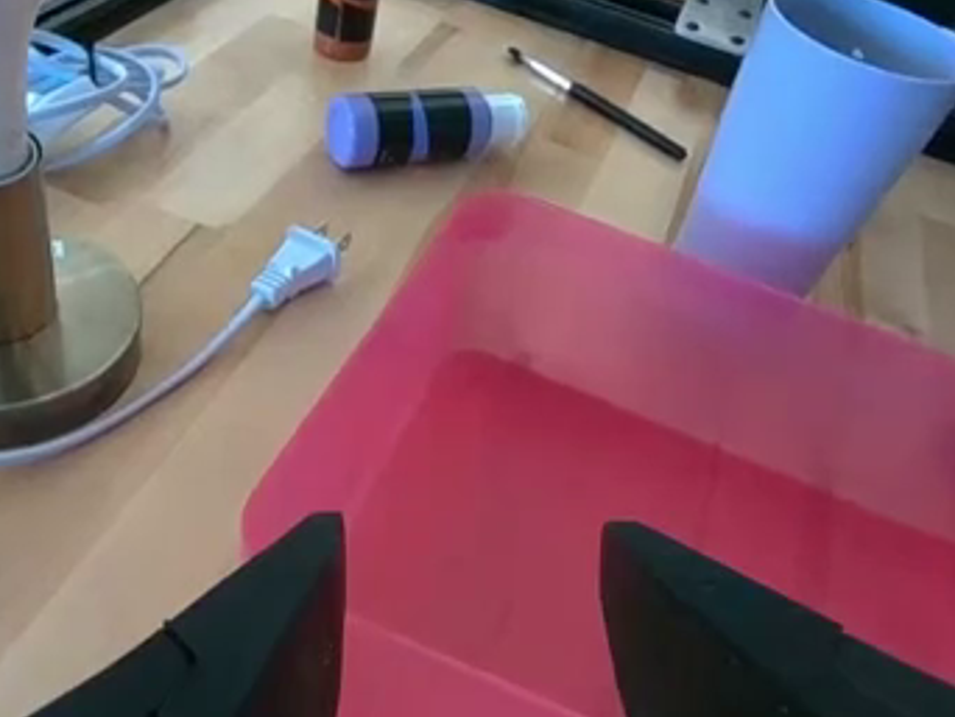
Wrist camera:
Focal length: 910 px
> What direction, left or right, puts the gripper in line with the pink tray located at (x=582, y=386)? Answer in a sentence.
Compared with the jaws, the pink tray located at (x=582, y=386) is off to the right.
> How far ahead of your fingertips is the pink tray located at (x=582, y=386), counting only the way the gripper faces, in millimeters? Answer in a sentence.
Along the tool axis, the pink tray located at (x=582, y=386) sits beyond the tool tip by 236 millimeters.
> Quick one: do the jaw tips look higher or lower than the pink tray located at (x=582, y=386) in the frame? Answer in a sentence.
The jaw tips are lower in the frame.
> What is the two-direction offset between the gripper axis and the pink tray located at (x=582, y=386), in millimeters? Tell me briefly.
Go 62 millimeters right and 61 millimeters down.
